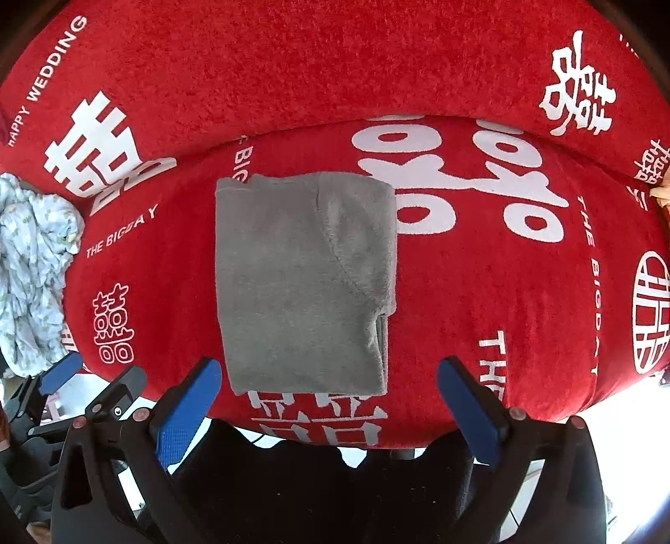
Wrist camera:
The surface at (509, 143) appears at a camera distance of 0.259 m.
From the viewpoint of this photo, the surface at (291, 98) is 0.259 m away.
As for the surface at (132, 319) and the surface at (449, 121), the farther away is the surface at (132, 319).
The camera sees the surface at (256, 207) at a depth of 0.265 m.
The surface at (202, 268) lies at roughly 0.336 m from the camera.
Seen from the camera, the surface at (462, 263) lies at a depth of 0.260 m.
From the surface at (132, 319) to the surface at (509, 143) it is 0.679 m.
